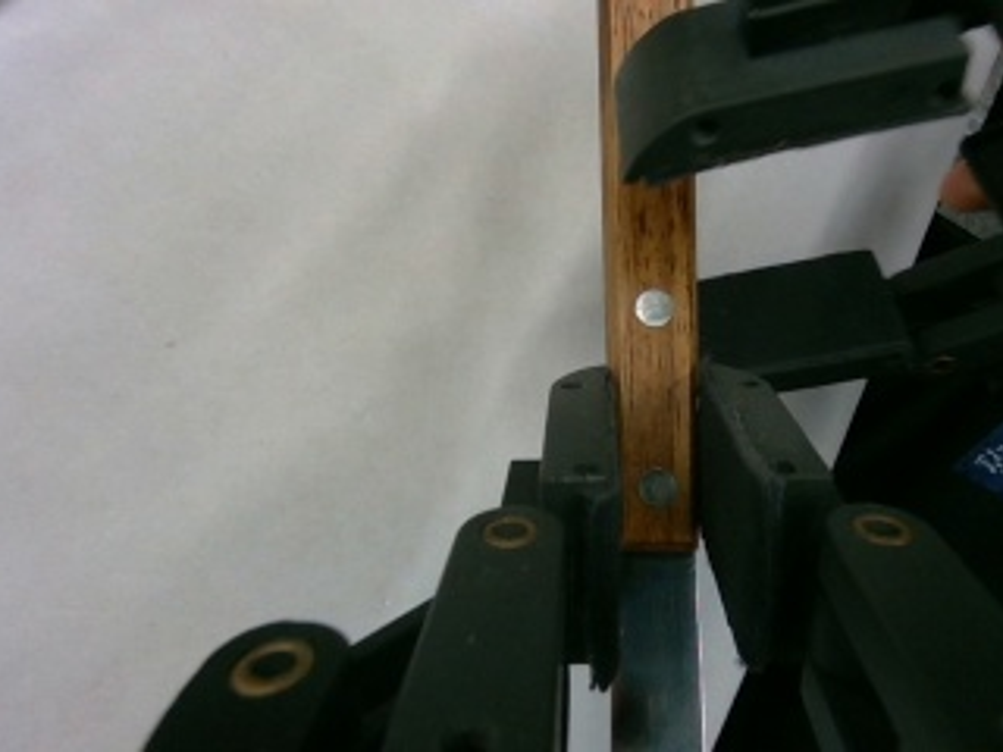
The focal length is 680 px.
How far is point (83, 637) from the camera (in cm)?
12.4
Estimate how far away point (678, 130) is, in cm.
6.9
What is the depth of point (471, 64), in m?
0.176
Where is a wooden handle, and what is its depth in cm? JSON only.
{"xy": [647, 211], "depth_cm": 9.2}
